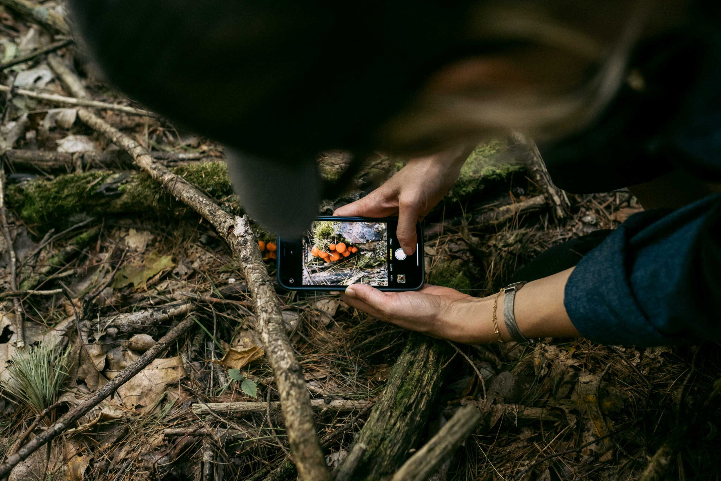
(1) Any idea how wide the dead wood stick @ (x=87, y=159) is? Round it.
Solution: 2 centimeters.
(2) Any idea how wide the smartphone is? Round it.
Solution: 8 centimeters.
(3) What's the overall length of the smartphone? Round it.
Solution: 16 centimeters.
